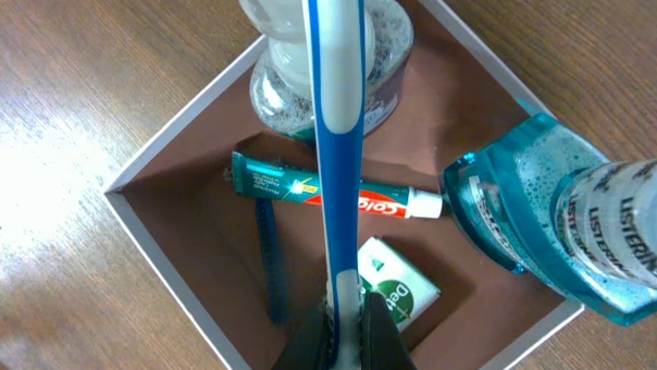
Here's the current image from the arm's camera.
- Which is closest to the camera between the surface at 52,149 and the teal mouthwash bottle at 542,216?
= teal mouthwash bottle at 542,216
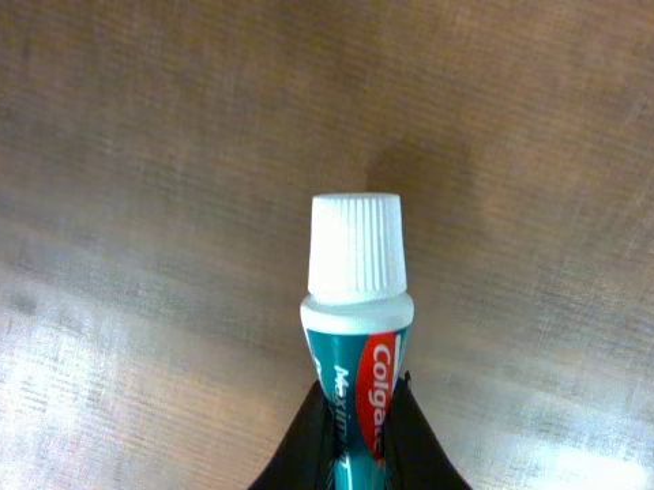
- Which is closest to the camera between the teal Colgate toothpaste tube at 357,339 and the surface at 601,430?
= teal Colgate toothpaste tube at 357,339
